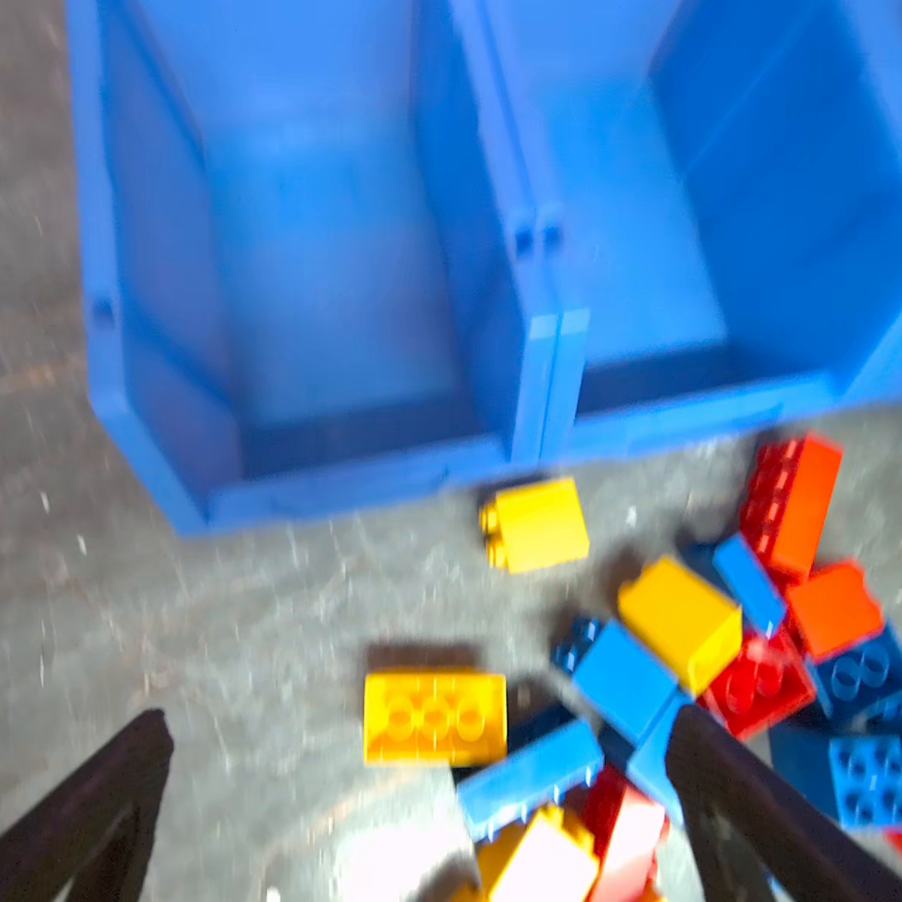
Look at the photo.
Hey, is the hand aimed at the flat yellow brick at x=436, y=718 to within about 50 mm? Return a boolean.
false
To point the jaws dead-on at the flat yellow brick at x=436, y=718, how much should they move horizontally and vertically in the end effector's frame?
right: 10 mm, down: 119 mm
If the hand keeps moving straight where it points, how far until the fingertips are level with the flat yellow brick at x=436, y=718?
93 mm
